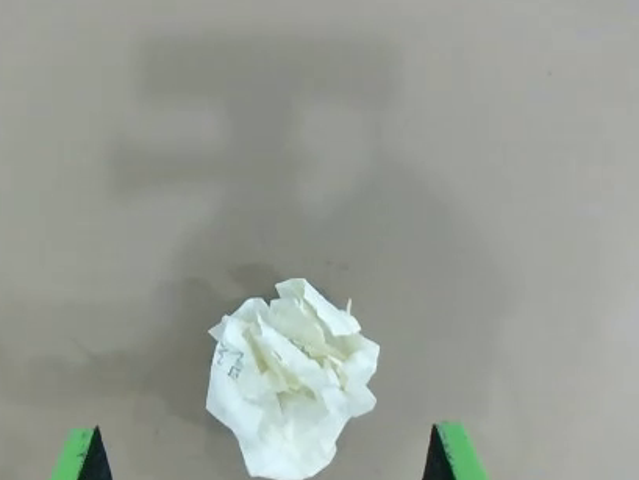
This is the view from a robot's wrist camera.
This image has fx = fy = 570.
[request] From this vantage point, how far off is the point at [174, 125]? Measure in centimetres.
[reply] About 16.6 centimeters
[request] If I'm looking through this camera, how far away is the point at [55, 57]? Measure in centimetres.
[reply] About 15.7 centimeters
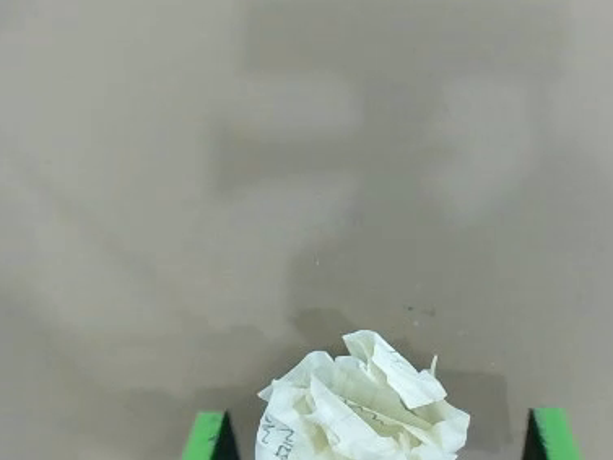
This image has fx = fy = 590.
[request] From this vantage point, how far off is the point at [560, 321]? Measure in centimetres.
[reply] About 14.1 centimeters
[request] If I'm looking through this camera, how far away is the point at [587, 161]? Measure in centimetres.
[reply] About 13.4 centimeters
